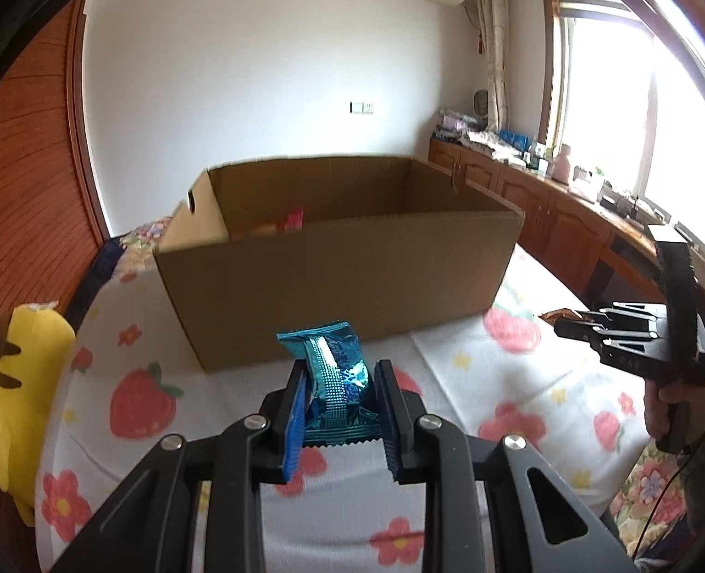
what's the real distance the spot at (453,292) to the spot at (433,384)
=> about 3.4 inches
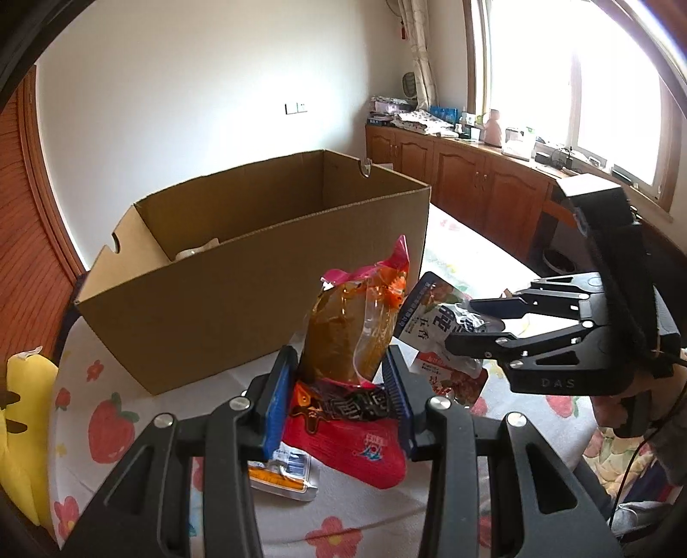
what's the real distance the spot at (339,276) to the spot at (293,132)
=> about 77.9 inches
